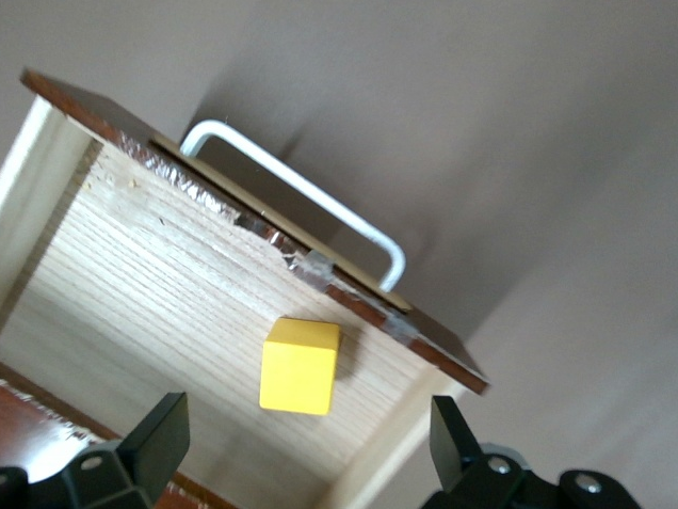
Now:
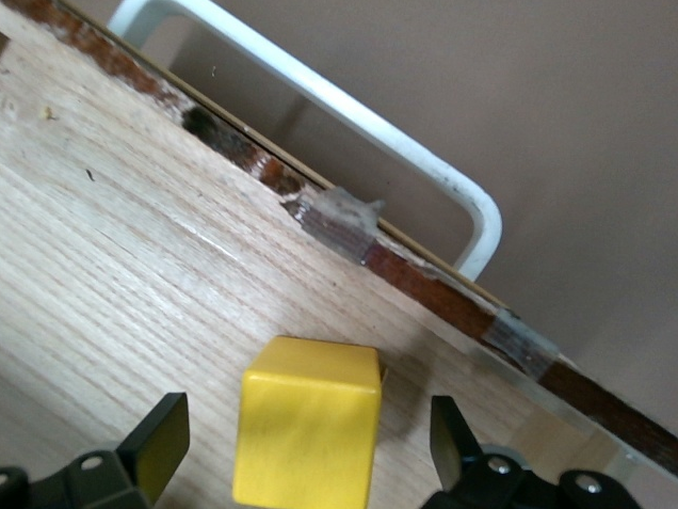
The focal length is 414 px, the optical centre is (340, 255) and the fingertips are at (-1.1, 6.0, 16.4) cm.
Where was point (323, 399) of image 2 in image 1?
[306, 355]
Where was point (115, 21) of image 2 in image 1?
[185, 145]
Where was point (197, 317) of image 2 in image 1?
[231, 306]
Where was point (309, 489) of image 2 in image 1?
[299, 401]
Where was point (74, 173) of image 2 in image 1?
[151, 220]
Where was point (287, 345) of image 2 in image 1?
[286, 323]
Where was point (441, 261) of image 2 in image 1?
[370, 282]
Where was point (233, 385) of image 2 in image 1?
[254, 346]
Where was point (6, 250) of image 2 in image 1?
[111, 266]
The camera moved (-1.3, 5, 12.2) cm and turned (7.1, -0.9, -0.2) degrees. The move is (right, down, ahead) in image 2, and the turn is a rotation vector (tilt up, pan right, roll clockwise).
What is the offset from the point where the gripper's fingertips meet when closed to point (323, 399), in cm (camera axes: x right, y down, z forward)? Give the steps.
In image 1: (306, 355)
Lens distortion: small, but there's too little parallax to triangulate reliably
Estimated depth ≈ 14.1 cm
Right of the camera = (x - centre x) · depth / focal length = (323 - 340) · 14.1 / 414 = -0.6 cm
Down from the camera = (y - centre y) · depth / focal length = (399 - 255) · 14.1 / 414 = 4.9 cm
Offset = (right, down, depth) - fingertips = (-0.6, 4.9, 14.1) - (-1.1, 6.0, 16.4) = (0.5, -1.1, -2.3) cm
Is that point where the fingertips would close? maybe
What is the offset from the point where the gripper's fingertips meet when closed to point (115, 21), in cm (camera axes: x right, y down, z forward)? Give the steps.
In image 1: (185, 145)
Lens distortion: small
Corrected for the turn = (185, 145) rotated by (-7.1, 0.9, 0.2) degrees = (196, 198)
Disparity in y = 198 - 21 = 177 px
Pixels from centre = 198 - 255 = -57 px
Depth = (focal length · move down - pixels from centre · move ahead) / disparity = (414 · 5 - (-57) · 12.2) / 177 = (2070 - (-695.4)) / 177 = 2765.4 / 177 = 15.6 cm
Right of the camera = (x - centre x) · depth / focal length = (115 - 340) · 15.6 / 414 = -8.5 cm
Down from the camera = (y - centre y) · depth / focal length = (21 - 255) · 15.6 / 414 = -8.8 cm
Offset = (right, down, depth) - fingertips = (-8.5, -8.8, 15.6) - (-1.1, 6.0, 16.4) = (-7.4, -14.8, -0.8) cm
Is that point where the fingertips would close? no
